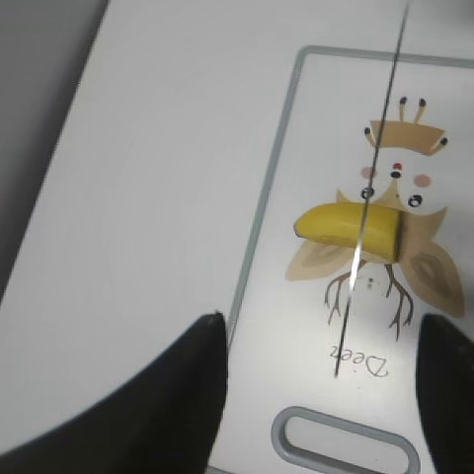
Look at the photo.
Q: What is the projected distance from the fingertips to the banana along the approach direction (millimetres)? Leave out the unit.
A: 235
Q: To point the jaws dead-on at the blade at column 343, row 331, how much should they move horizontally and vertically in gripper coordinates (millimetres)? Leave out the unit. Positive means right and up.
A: (22, -139)
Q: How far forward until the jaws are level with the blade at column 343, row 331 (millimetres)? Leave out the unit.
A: 215
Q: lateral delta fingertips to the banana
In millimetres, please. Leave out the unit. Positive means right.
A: 13
